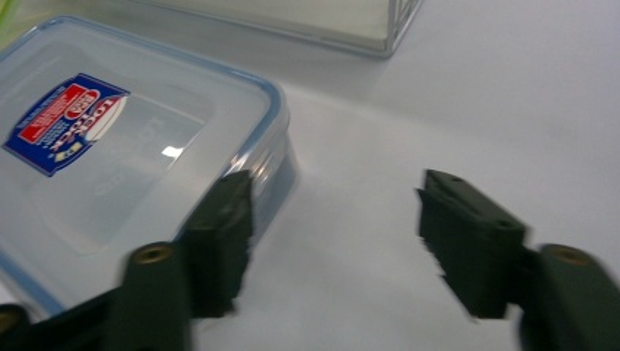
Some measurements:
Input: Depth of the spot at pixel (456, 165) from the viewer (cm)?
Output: 18.6 cm
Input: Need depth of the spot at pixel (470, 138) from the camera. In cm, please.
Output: 19.3 cm
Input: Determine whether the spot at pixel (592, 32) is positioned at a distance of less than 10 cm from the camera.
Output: no
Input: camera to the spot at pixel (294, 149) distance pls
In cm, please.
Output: 20.9 cm
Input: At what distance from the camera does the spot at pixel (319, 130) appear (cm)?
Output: 21.3 cm
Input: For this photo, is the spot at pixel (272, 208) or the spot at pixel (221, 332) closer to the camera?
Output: the spot at pixel (221, 332)
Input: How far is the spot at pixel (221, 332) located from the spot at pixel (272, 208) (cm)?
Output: 7.1 cm
